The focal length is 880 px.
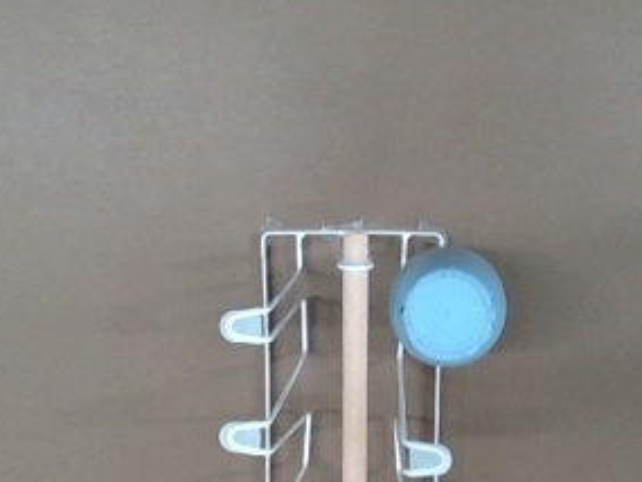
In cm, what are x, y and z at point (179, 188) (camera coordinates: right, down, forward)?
(-10.5, -3.8, 65.0)

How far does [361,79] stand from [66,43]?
0.216m

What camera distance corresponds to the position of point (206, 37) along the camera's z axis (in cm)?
63.9

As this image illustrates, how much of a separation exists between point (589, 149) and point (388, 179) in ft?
0.474

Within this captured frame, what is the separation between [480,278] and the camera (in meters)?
0.490

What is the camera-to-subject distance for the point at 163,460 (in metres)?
0.670

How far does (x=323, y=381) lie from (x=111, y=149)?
23.5 centimetres

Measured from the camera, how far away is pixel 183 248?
2.146 feet

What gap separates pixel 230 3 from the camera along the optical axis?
63.6cm

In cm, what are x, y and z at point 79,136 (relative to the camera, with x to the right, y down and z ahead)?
(-17.8, -7.7, 64.9)

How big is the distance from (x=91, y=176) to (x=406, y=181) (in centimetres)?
23.3

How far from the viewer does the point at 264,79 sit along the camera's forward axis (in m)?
0.640

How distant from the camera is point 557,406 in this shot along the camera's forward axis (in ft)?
2.151

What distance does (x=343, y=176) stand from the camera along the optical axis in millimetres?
644

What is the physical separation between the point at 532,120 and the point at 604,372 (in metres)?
0.195

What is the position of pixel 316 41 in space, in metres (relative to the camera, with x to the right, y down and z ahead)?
(-0.004, -0.141, 0.636)

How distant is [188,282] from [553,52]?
1.021 feet

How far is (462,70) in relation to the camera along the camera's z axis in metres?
0.634
